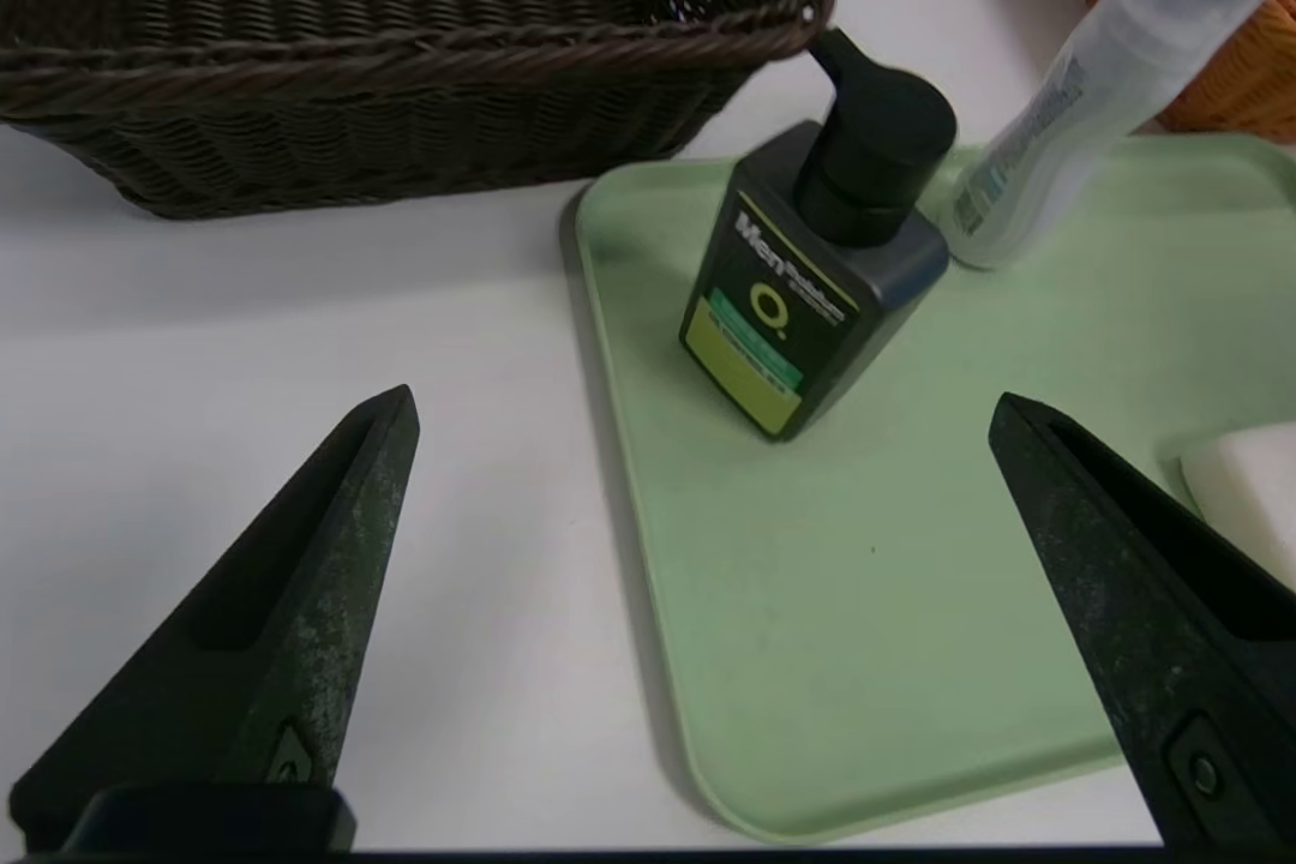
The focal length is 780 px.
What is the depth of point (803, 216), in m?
0.21
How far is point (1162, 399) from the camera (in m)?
0.34
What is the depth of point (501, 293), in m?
0.31
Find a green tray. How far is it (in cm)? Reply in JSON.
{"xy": [882, 691], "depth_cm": 26.5}
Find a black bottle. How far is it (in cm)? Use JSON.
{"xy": [829, 256], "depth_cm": 21.3}
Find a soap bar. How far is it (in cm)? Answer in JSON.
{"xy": [1288, 493], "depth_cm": 29.0}
